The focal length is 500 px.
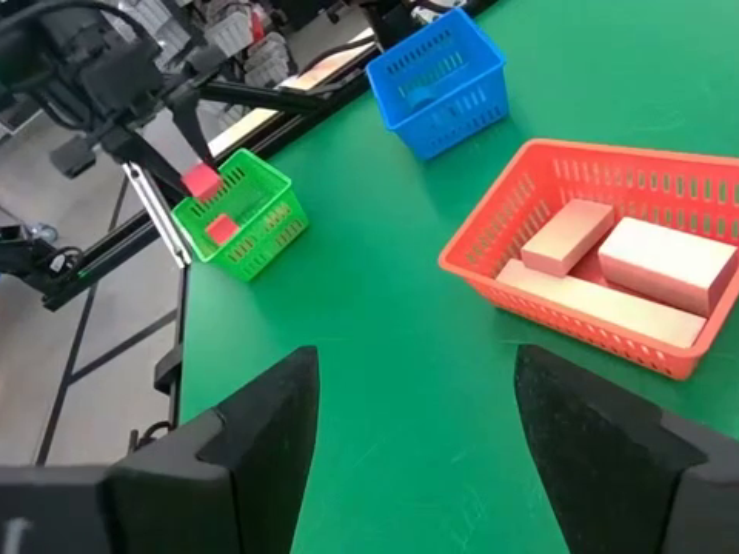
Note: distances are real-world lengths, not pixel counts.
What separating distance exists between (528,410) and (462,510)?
0.20m

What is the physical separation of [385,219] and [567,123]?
0.17 meters

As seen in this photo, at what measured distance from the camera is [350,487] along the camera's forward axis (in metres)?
0.32

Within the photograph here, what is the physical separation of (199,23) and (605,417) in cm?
268.8

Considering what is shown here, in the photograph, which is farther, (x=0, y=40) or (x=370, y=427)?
(x=0, y=40)

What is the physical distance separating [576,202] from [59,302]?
757 mm

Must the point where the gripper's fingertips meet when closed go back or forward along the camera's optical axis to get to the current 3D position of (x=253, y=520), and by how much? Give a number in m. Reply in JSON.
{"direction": "back", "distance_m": 0.044}

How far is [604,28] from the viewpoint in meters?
0.46

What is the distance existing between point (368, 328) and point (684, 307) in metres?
0.21

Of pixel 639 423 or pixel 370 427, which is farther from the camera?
pixel 370 427

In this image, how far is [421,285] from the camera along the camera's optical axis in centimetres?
38.8

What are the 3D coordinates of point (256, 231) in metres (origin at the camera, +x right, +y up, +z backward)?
(-0.108, 0.043, -0.472)

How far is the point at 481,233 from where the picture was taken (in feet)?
1.07

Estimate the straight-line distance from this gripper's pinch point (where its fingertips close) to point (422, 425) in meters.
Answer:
0.22

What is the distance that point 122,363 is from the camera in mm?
2639

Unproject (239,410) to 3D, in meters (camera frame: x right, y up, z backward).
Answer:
(-0.019, -0.020, -0.073)

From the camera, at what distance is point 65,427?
2586 mm

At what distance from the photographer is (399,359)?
0.36 meters

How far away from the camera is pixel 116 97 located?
40.7 cm

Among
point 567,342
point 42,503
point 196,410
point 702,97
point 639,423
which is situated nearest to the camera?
point 42,503

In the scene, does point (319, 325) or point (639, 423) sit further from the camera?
point (319, 325)

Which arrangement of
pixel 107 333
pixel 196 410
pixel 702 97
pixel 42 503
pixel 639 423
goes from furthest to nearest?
pixel 107 333 → pixel 196 410 → pixel 702 97 → pixel 639 423 → pixel 42 503

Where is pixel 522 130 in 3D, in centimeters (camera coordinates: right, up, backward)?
(13.4, 12.8, -43.6)

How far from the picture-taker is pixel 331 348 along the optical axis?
398 millimetres

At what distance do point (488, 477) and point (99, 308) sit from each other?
3.47 meters

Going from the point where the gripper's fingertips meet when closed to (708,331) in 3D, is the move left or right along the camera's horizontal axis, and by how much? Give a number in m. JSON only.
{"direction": "right", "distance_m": 0.134}

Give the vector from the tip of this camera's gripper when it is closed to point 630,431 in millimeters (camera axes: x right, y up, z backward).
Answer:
(25, -1, 43)
